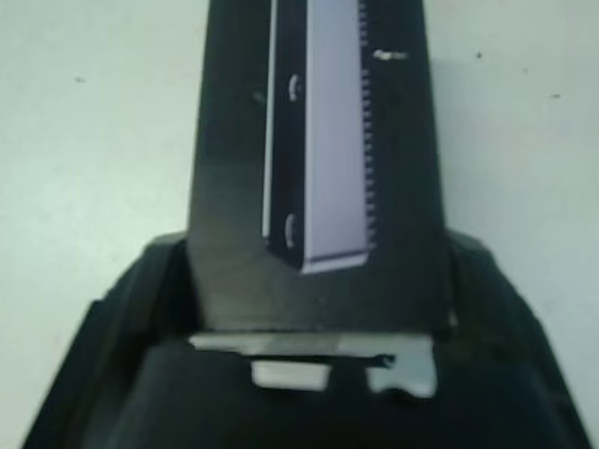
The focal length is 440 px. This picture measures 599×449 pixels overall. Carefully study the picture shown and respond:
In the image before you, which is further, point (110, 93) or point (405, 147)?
point (110, 93)

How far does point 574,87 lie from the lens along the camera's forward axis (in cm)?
16.9

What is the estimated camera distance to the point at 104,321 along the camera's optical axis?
0.256ft

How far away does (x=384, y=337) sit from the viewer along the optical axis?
0.09 meters

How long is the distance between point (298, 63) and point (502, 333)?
0.250ft

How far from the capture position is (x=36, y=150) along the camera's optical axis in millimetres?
169

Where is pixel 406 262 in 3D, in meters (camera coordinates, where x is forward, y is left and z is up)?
(0.091, -0.022, -0.008)

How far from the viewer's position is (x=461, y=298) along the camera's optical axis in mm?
86

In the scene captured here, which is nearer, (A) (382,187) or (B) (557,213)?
(A) (382,187)

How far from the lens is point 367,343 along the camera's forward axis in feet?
0.31

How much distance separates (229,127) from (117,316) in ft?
0.17

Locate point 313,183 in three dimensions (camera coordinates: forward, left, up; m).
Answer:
(0.099, -0.003, 0.009)

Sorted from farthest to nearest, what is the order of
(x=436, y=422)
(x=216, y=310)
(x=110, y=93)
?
(x=110, y=93) > (x=216, y=310) > (x=436, y=422)

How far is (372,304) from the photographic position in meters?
0.09

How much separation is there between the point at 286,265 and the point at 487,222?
9.4 centimetres

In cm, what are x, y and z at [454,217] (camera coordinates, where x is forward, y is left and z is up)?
(15.6, -5.5, 0.2)

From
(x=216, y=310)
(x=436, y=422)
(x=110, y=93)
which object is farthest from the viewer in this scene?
(x=110, y=93)

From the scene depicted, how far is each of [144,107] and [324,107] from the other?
0.09m

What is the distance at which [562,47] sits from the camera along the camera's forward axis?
17.3cm

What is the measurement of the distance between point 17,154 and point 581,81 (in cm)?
21.1

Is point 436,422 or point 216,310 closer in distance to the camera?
point 436,422

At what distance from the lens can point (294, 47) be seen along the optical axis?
0.11 metres

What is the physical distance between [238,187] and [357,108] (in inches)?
1.30
